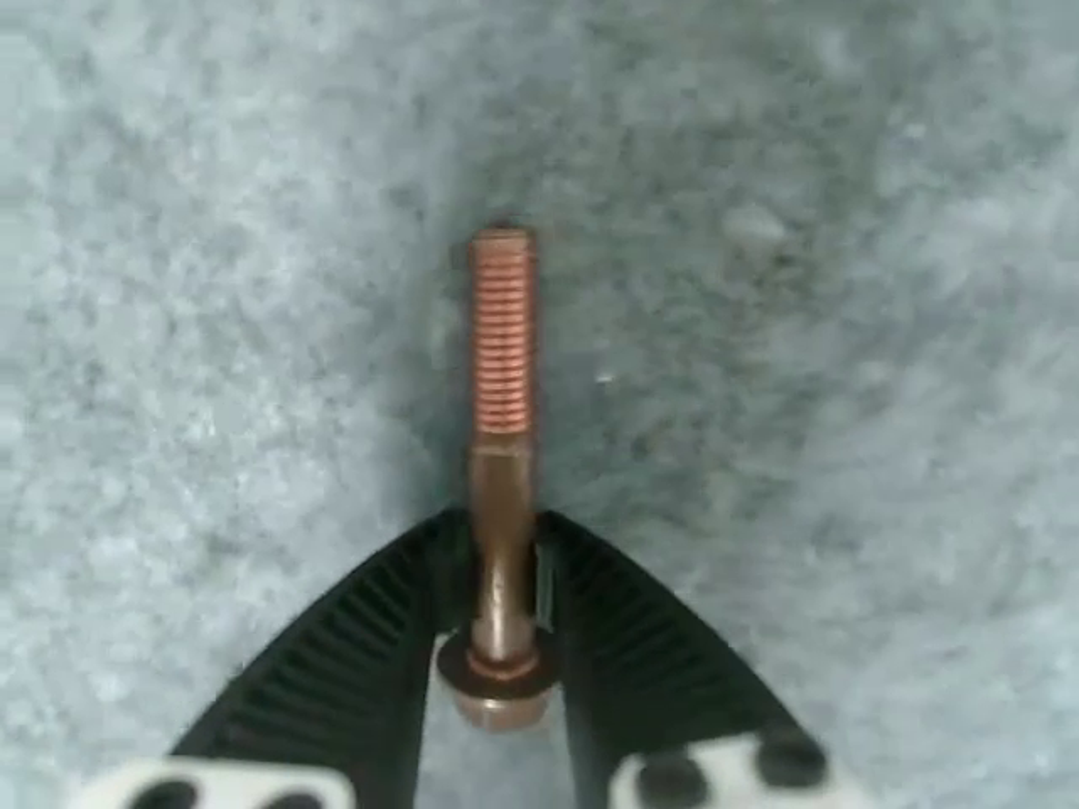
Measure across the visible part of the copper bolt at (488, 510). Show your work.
True size ≈ 6.9 cm
Endpoints: (476, 238), (499, 729)
Size in the image = √((499 − 476)² + (729 − 238)²) = 492 px
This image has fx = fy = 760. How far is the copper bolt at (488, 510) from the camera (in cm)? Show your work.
Distance from the camera = focal length × true size ÷ size in the image = 760 × 6.9 ÷ 492 = 10.7 cm
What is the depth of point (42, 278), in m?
0.10
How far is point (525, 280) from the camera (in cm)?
10.1
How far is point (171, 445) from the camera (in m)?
0.11
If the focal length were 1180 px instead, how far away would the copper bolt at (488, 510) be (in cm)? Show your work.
Distance from the camera = focal length × true size ÷ size in the image = 1180 × 6.9 ÷ 492 = 16.5 cm
